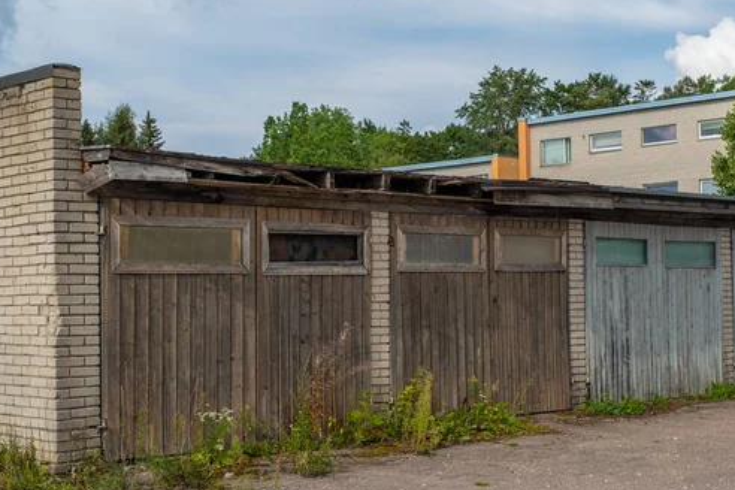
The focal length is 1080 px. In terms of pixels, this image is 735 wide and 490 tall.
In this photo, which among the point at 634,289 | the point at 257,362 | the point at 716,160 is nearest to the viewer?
the point at 257,362

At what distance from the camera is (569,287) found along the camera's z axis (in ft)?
49.2

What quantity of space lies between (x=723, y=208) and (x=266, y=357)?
857 centimetres

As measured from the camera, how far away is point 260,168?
441 inches

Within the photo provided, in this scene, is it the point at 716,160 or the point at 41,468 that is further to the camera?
the point at 716,160

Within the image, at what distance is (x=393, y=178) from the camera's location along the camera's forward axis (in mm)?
12601

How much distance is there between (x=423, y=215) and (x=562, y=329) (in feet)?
9.74

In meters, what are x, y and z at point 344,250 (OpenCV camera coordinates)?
(-0.27, 0.06, 12.52)

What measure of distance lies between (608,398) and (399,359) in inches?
158

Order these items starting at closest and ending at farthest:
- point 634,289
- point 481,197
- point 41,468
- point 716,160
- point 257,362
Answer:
1. point 41,468
2. point 257,362
3. point 481,197
4. point 634,289
5. point 716,160

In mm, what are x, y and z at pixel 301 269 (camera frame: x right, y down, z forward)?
(-736, 273, 12006)

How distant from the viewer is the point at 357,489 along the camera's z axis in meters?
9.75

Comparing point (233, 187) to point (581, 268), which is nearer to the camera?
point (233, 187)

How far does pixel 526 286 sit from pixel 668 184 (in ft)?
102

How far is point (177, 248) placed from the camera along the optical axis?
10962 mm

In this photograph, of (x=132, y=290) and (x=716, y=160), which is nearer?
(x=132, y=290)

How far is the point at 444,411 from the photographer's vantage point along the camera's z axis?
13341mm

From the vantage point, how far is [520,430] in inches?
515

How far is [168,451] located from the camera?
10764 mm

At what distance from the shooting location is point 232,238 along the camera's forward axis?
37.4 feet

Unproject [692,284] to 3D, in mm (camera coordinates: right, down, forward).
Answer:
(5117, 623, 17020)

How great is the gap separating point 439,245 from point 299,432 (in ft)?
11.2

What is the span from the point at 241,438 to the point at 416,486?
2311 millimetres
